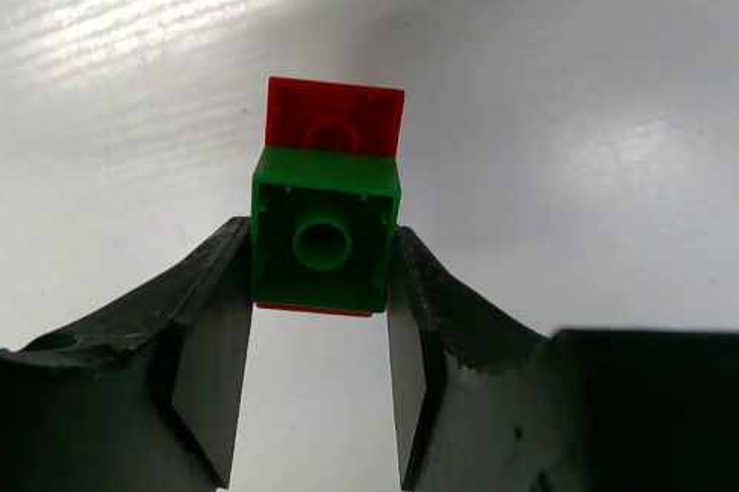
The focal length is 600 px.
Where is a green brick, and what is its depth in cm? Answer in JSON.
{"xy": [321, 236], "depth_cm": 14.3}
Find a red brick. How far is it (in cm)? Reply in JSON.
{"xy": [336, 114], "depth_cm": 13.7}
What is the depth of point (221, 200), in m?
0.223
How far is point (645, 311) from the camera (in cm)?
24.6
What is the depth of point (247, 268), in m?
0.135
